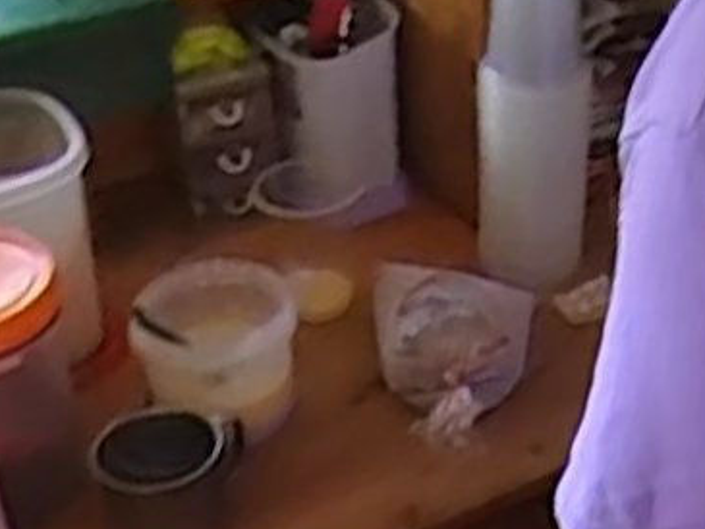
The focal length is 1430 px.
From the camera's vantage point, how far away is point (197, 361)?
3.518 ft

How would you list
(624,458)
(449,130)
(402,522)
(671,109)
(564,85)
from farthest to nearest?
(449,130), (564,85), (402,522), (624,458), (671,109)

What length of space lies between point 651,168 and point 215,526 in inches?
20.48

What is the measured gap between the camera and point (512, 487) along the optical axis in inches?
41.00

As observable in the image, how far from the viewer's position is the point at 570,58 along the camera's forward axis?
1.204 metres

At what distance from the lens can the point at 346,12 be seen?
130.7 centimetres

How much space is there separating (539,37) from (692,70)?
60.7 cm

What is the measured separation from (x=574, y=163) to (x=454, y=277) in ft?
0.495

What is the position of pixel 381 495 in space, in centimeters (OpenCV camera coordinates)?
(2.1, 16.7, 103.5)

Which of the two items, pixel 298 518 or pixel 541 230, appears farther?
pixel 541 230

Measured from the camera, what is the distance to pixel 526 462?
1065 millimetres

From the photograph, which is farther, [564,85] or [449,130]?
[449,130]

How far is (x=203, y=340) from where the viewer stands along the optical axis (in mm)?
1101

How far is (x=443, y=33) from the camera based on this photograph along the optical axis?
1270 millimetres

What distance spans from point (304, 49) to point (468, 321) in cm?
36.3

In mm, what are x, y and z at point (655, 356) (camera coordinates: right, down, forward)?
(130, 39, 605)

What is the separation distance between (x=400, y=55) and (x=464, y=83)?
14.5 centimetres

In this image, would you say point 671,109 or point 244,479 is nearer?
point 671,109

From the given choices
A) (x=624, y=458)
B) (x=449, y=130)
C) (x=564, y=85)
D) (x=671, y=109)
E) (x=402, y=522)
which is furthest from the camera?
(x=449, y=130)

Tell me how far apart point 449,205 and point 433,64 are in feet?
0.474

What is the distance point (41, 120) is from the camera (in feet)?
3.856

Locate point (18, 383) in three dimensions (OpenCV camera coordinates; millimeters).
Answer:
(-231, 83, 1022)

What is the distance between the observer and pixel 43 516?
3.245 ft
